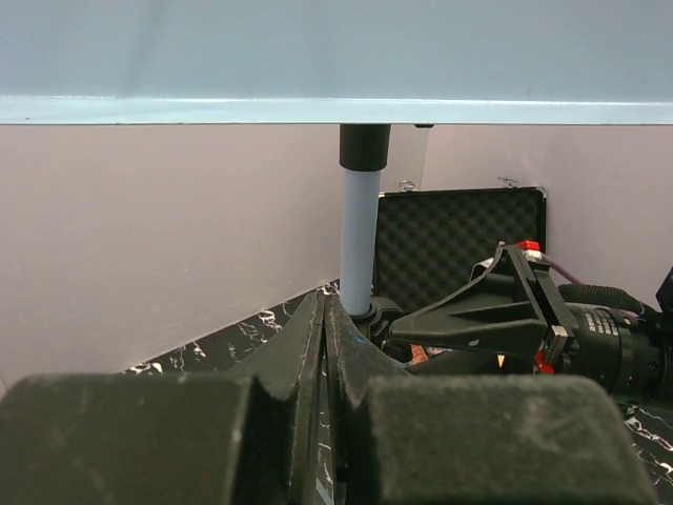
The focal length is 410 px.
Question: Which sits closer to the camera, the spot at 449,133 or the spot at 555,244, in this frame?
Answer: the spot at 555,244

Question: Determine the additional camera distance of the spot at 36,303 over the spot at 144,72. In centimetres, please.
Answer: about 37.7cm

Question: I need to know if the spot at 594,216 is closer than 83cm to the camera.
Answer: yes

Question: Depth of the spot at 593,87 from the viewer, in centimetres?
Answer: about 13.9cm

